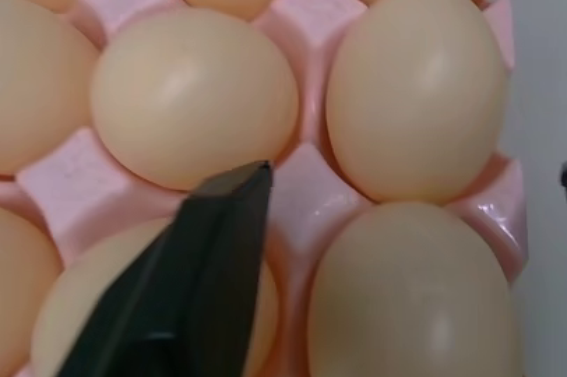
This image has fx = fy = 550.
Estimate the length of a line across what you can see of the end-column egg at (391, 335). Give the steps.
Real size ≈ 3.7 cm
Opposite edges: (307, 344), (517, 323)
Size in the image = sqrt((517 - 307)^2 + (344 - 323)^2) = 211 px
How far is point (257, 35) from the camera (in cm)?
11.2
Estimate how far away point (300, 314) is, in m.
0.103
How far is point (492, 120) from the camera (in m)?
0.105
